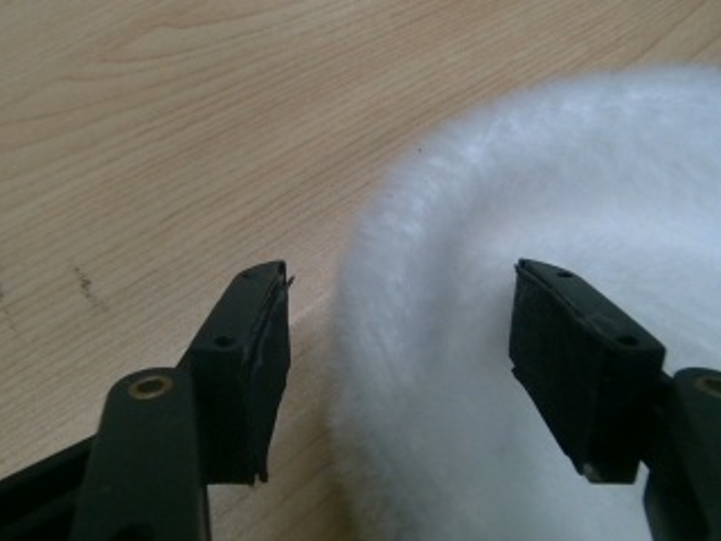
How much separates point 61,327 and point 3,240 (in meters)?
0.032

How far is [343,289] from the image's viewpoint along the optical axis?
0.136m

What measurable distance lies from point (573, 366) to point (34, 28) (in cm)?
18.7

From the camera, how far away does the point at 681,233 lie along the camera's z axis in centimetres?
12.1

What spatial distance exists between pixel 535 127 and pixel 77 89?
5.39 inches

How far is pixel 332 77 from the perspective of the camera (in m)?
0.157

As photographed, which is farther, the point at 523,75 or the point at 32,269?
the point at 523,75

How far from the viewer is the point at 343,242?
142 millimetres

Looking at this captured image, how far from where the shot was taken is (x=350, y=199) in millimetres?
146

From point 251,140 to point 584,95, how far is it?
3.64 inches

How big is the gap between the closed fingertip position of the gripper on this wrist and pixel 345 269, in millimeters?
28

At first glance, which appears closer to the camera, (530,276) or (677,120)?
(530,276)

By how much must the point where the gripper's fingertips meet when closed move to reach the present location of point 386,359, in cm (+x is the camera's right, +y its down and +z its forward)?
(-0.1, 1.5, 1.0)

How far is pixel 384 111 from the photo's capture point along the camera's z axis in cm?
15.5

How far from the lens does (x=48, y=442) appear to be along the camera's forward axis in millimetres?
122

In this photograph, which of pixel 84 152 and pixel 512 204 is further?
pixel 84 152

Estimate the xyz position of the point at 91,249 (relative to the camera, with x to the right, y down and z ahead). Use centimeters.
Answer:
(-7.6, -0.6, 13.6)

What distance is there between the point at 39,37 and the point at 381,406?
6.27 inches

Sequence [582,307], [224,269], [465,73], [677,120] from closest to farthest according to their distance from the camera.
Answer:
[582,307]
[677,120]
[224,269]
[465,73]

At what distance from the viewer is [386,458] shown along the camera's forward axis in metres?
0.123

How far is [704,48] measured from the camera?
16.9 centimetres

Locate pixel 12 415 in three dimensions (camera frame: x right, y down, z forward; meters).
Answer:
(-0.090, 0.037, 0.123)

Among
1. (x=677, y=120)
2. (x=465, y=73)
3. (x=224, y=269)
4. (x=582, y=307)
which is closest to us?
(x=582, y=307)

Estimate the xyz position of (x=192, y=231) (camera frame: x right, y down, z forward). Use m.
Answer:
(-0.048, -0.011, 0.140)

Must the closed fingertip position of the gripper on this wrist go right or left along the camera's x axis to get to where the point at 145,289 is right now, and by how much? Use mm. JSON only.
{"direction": "left", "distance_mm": 67}

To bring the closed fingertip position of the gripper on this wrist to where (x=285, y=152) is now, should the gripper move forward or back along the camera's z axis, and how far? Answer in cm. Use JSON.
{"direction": "forward", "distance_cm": 3.5}

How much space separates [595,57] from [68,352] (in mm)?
187
